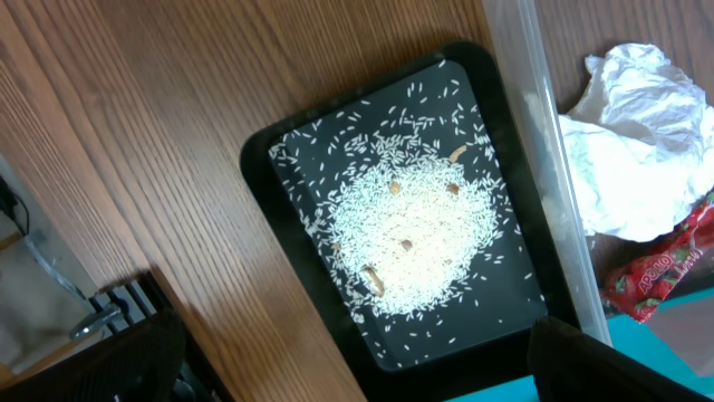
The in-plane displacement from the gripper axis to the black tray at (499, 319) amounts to 0.130m to the right and 0.171m down.
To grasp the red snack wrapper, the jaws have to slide right.
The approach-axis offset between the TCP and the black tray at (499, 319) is 0.180m.
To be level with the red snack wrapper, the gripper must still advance 0.145m.
